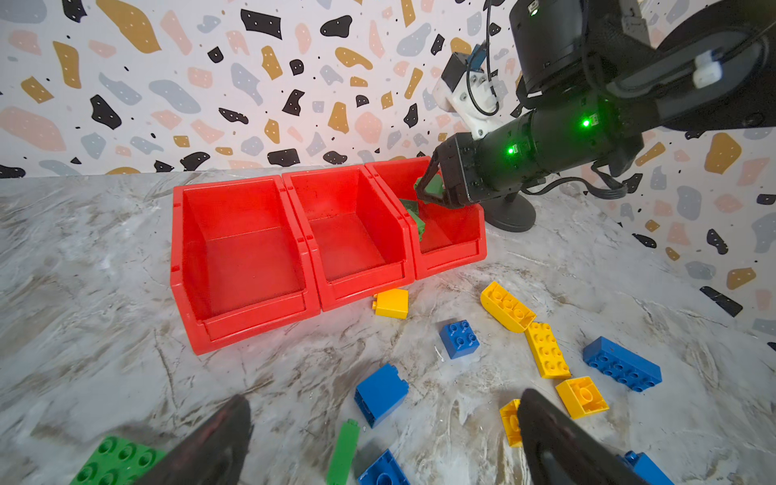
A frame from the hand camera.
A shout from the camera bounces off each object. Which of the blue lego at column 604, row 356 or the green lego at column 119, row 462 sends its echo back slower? the blue lego
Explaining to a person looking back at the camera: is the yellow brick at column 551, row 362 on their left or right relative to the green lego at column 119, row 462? left
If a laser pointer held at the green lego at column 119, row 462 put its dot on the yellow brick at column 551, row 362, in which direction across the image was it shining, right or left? right
